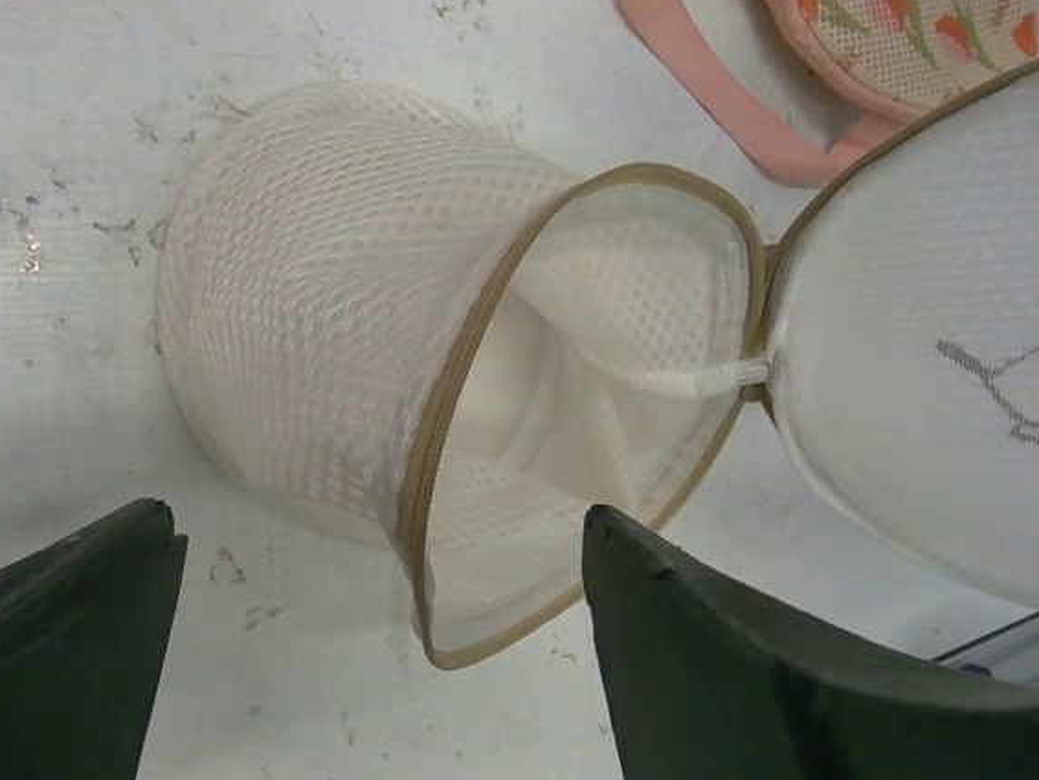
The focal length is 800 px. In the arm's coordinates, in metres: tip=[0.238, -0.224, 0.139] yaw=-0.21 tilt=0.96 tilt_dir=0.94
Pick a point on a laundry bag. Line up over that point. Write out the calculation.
Laundry bag: at (913, 345)
Spot straight below the gripper: (376, 518)
Error right in the image ≈ 0.159 m
Error up in the image ≈ 0.037 m
Image right, in the arm's axes = (cos(yaw), sin(yaw)) = (cos(-0.21), sin(-0.21)) = (0.978, -0.208)
Image up, in the arm's axes = (-sin(yaw), cos(yaw)) = (0.208, 0.978)
Move = error right · image right + error up · image up = 0.159 · (0.978, -0.208) + 0.037 · (0.208, 0.978) = (0.163, 0.003) m
New position = tip + move = (0.238, -0.224) + (0.163, 0.003) = (0.401, -0.221) m
Distance to move = √(0.163² + 0.003²) = 0.163 m
Lined up before the move (within 0.02 m)? 0.163 ≥ 0.02, so no
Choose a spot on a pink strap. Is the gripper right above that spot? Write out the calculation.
Pink strap: at (793, 160)
Spot straight below the gripper: (376, 518)
Error right in the image ≈ 0.282 m
Error up in the image ≈ 0.136 m
Image right, in the arm's axes = (cos(yaw), sin(yaw)) = (cos(-0.21), sin(-0.21)) = (0.978, -0.208)
Image up, in the arm's axes = (-sin(yaw), cos(yaw)) = (0.208, 0.978)
Move = error right · image right + error up · image up = 0.282 · (0.978, -0.208) + 0.136 · (0.208, 0.978) = (0.304, 0.074) m
New position = tip + move = (0.238, -0.224) + (0.304, 0.074) = (0.542, -0.150) m
Distance to move = √(0.304² + 0.074²) = 0.313 m
Lined up (within 0.02 m)? 0.313 ≥ 0.02, so no
